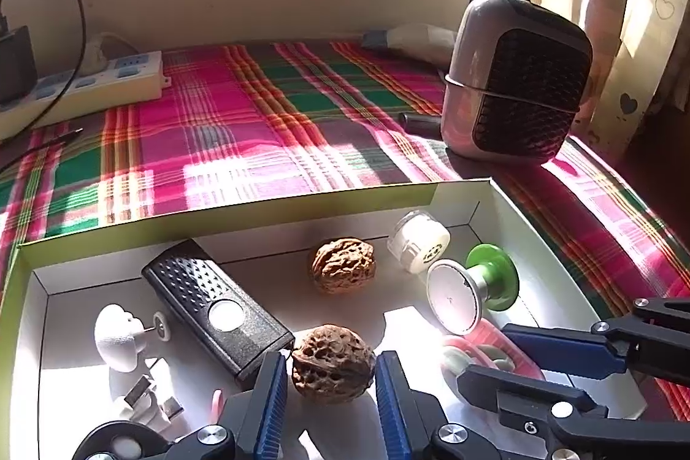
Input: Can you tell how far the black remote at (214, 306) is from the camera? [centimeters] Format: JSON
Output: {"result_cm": 13.5}
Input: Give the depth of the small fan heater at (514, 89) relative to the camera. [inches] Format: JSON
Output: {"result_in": 8.7}
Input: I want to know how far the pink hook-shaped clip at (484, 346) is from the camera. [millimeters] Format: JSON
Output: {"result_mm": 149}
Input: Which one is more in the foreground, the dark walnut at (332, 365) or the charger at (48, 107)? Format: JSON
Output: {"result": "dark walnut"}
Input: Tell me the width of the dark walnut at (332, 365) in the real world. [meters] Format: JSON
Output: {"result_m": 0.026}
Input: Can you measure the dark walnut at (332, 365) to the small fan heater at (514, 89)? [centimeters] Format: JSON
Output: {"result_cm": 22.9}
